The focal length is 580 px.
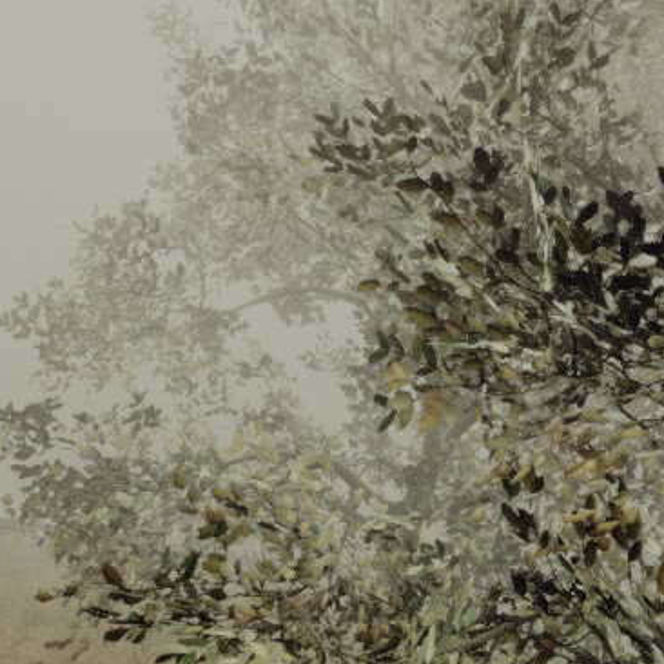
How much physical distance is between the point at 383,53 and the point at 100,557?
7.92m

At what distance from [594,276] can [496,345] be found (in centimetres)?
54

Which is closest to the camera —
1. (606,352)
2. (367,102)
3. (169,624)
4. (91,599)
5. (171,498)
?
(606,352)

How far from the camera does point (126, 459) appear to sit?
907 centimetres

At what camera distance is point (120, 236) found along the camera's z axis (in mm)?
11810

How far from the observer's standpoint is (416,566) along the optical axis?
5647 mm

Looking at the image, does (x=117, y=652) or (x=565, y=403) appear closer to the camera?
(x=565, y=403)

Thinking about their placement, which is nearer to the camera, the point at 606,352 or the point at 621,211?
the point at 621,211

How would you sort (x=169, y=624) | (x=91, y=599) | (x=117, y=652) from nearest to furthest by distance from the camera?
(x=169, y=624) → (x=91, y=599) → (x=117, y=652)

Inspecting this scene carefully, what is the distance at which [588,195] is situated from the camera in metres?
4.64

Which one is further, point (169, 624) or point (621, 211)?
point (169, 624)

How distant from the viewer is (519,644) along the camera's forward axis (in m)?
3.43

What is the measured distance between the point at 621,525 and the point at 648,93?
7.98 meters

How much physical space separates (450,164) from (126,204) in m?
6.33

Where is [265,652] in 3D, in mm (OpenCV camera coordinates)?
(-255, 1370, 2751)

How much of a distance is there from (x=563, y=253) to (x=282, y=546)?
316cm

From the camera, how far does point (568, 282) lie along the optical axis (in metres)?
2.56

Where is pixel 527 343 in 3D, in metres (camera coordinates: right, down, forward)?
(1.19, 0.06, 3.39)

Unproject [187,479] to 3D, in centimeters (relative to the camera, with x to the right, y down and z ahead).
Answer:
(-174, 181, 796)

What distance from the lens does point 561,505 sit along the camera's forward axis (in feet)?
25.6

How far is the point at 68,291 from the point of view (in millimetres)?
10908
